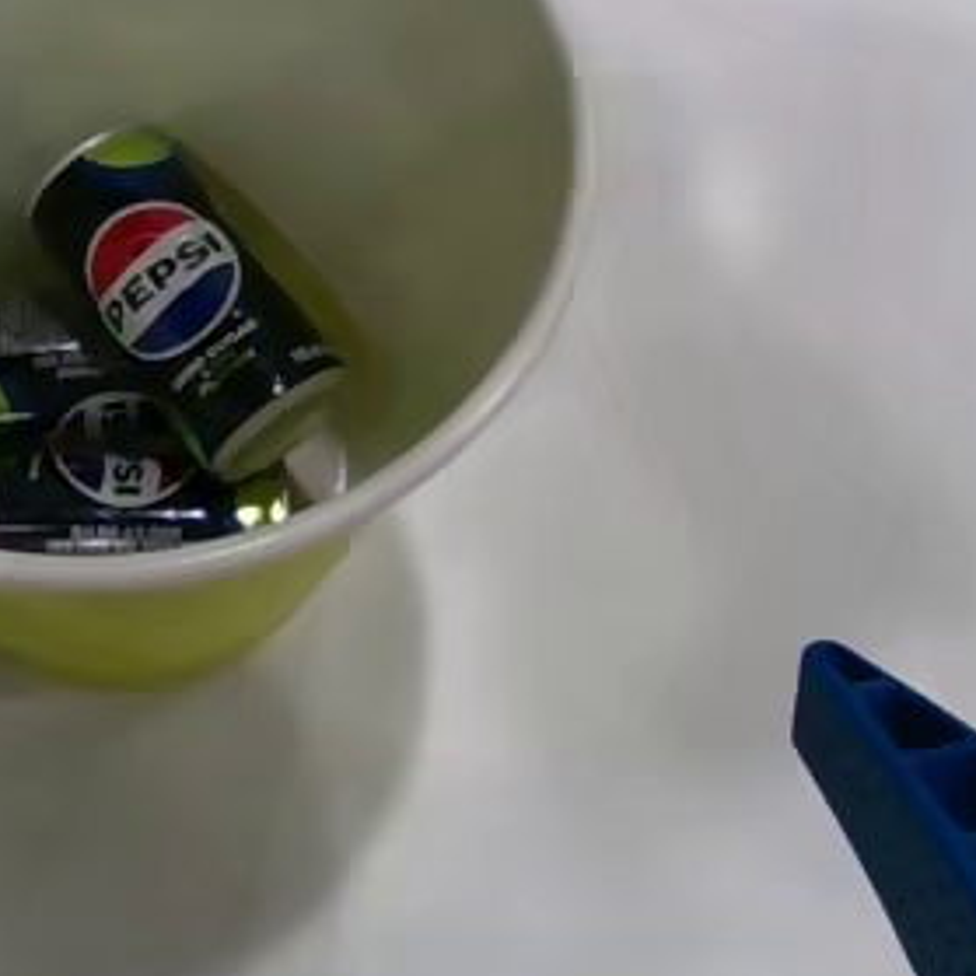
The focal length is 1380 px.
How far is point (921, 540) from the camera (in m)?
0.494
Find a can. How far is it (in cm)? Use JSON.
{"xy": [187, 306], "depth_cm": 40.1}
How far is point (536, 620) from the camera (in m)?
0.471
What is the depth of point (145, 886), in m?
0.426
